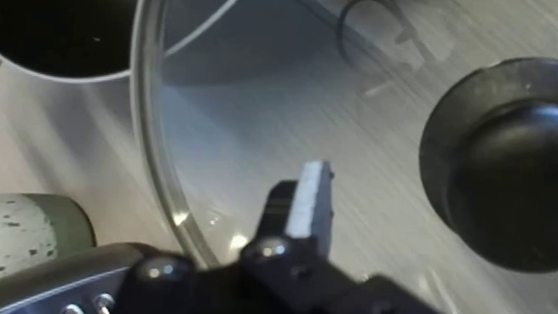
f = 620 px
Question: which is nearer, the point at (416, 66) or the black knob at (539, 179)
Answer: The black knob at (539, 179).

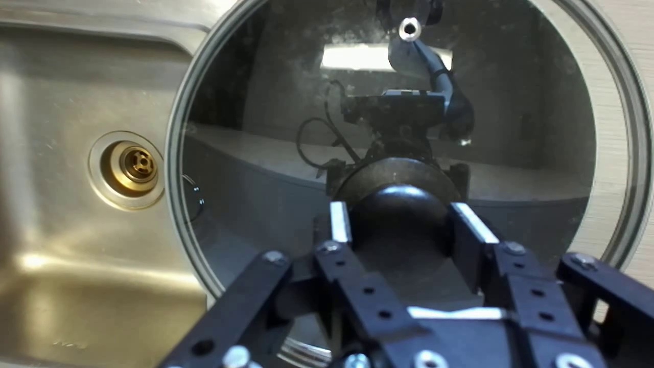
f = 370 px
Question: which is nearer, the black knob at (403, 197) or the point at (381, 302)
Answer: The point at (381, 302).

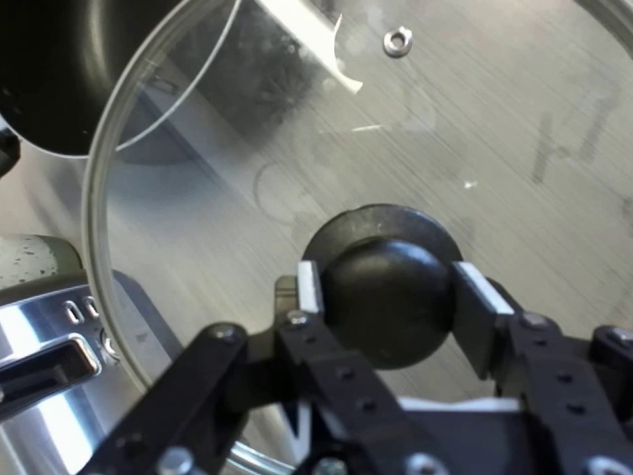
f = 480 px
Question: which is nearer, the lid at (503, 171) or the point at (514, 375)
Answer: The point at (514, 375).

